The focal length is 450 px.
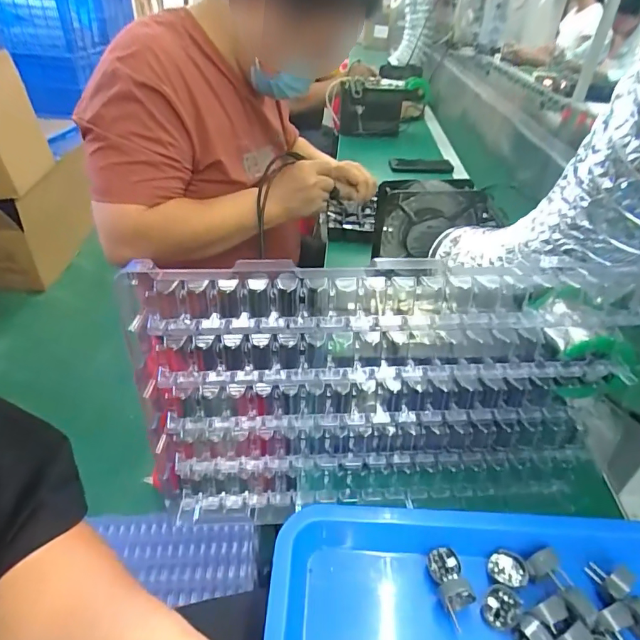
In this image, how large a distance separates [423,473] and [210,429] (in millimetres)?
191

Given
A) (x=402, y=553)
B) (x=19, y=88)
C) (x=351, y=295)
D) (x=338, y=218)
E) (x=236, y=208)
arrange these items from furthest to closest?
1. (x=19, y=88)
2. (x=338, y=218)
3. (x=236, y=208)
4. (x=402, y=553)
5. (x=351, y=295)

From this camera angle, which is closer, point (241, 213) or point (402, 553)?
point (402, 553)

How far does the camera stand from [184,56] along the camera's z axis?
25.79 inches

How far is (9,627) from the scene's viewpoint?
0.23 m

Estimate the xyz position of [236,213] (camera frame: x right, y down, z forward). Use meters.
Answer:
(-0.130, -0.166, 0.693)

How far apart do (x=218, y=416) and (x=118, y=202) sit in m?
0.41

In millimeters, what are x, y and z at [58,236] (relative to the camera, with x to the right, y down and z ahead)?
(-1092, -347, 1860)

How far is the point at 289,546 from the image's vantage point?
365mm

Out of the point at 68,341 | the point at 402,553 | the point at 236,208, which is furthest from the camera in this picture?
the point at 68,341

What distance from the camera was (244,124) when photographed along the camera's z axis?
2.532 ft

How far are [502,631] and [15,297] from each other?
7.295ft

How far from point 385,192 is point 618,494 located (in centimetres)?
47.3

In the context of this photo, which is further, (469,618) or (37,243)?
(37,243)

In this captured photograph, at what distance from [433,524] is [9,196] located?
6.344 ft

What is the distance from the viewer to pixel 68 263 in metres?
1.96

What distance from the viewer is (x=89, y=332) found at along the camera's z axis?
200.5cm

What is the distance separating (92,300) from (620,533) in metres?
2.10

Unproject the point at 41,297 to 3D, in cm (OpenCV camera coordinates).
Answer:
(-123.8, -10.2, 198.1)

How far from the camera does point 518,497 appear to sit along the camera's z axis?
1.302ft

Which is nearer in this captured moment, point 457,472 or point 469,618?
point 469,618

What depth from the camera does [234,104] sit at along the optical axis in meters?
0.75

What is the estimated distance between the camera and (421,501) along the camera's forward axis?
0.39 m
